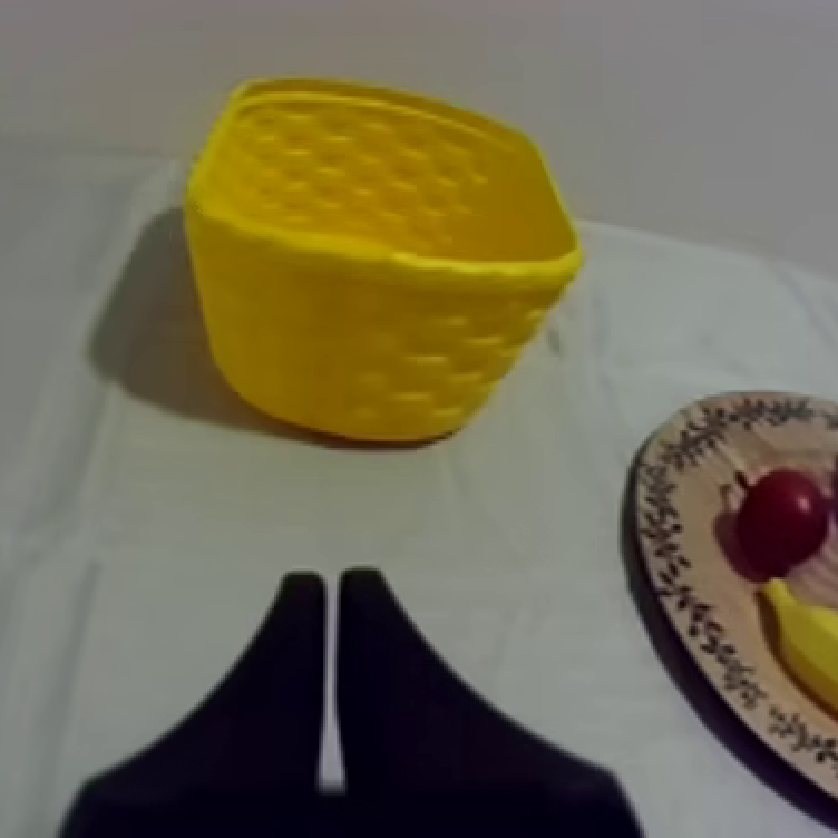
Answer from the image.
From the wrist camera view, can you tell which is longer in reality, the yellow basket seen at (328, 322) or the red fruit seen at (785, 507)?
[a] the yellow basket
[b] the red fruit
[a]
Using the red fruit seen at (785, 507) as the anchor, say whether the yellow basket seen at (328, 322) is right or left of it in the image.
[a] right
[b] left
[b]
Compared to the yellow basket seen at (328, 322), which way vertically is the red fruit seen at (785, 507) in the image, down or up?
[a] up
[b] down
[b]
